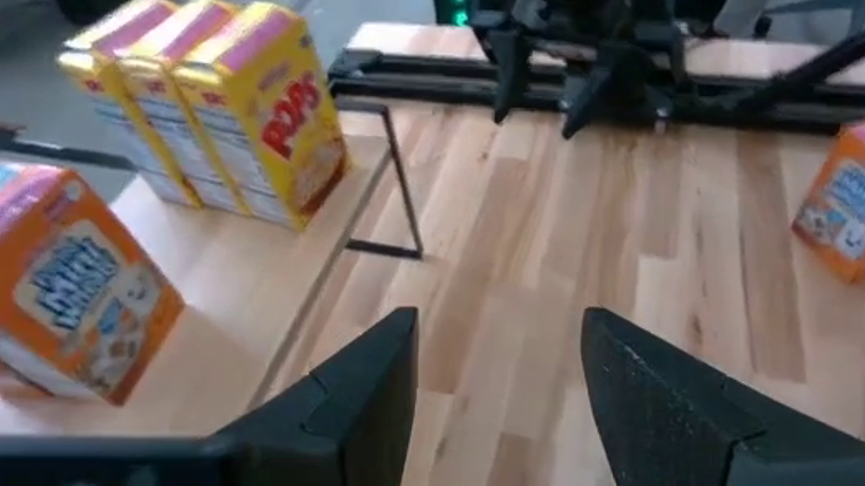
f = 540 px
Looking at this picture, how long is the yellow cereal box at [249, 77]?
About 5.0 in, I think.
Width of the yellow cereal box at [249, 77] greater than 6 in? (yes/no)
No
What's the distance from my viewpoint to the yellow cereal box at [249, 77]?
Estimated at 11.6 in.
